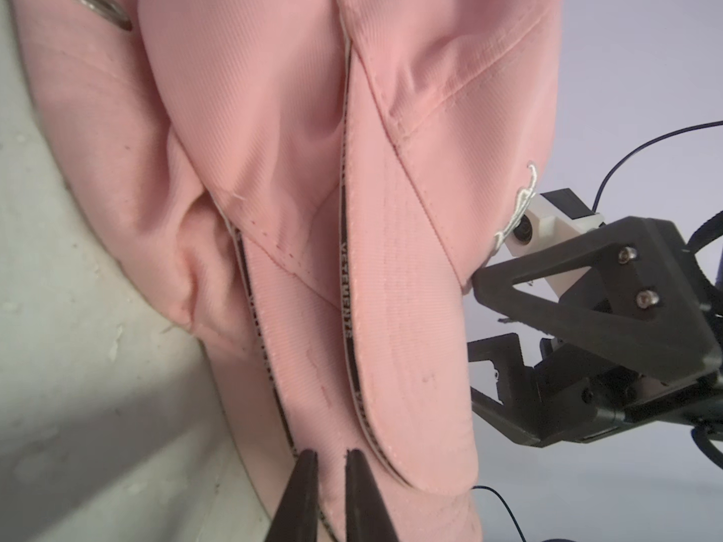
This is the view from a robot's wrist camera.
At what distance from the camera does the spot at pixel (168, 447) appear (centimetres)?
9.0 cm
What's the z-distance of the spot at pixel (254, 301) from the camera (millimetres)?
94 mm
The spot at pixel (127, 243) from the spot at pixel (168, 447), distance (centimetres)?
5.4 cm
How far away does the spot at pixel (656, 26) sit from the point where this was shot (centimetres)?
43.6 cm
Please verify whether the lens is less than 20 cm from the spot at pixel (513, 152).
yes
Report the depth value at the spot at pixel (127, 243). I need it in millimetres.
83 mm
